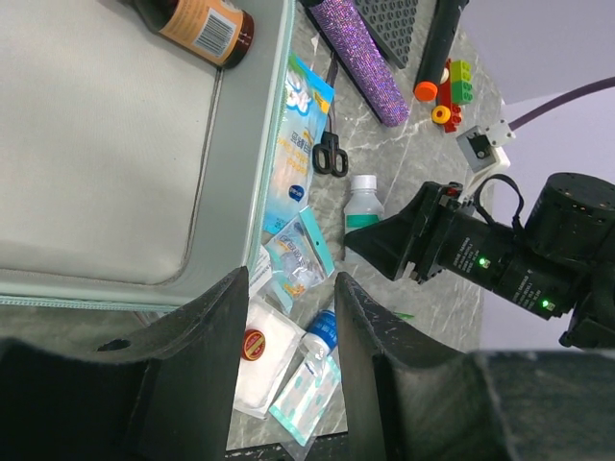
Relative to the gripper, how far over to the left or right is the white bottle at 363,210? A rough figure will do.
3 in right
would 30 in of forward travel leave the gripper short of the purple microphone at 338,19
No
Measure the gap from the fingertips to the white packet at 259,378. A rough figure will do.
Approximately 8 in
Where does the purple microphone at 338,19 sit, left or right, with respect to the gripper?
Right
Operator check: the brown bottle at 216,31 left or right of TCP?
Left
Along the gripper's pointing direction, how far is the fingertip plane from the white bottle at 363,210? A rough figure will do.
Approximately 8 in
